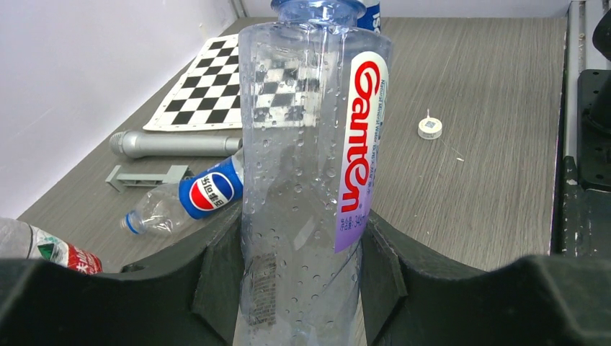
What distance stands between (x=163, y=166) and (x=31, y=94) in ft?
0.821

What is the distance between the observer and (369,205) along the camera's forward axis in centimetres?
11.0

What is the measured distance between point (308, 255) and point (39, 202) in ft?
1.978

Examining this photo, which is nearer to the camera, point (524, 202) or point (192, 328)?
point (192, 328)

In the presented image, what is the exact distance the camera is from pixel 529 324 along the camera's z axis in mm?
39

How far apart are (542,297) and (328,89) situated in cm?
7.1

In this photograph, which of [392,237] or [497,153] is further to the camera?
[497,153]

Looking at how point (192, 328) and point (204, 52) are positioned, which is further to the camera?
point (204, 52)

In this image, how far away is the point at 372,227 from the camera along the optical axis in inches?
4.41

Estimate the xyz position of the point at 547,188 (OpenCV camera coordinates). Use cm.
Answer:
(26.0, 1.6, 33.0)

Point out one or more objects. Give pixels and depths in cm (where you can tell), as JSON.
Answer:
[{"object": "loose white cap", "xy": [430, 128], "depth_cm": 40.7}, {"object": "Pepsi-labelled clear bottle", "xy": [191, 198]}]

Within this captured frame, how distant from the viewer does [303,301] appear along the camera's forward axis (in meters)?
0.110

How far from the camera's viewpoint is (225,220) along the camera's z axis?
0.389ft

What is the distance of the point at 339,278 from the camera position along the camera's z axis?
11.0 cm

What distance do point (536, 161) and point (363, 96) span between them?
0.360m

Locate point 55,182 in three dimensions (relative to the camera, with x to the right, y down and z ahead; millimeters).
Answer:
(-445, 15, 548)

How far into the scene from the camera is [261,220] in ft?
0.347

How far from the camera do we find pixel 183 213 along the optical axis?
386 mm
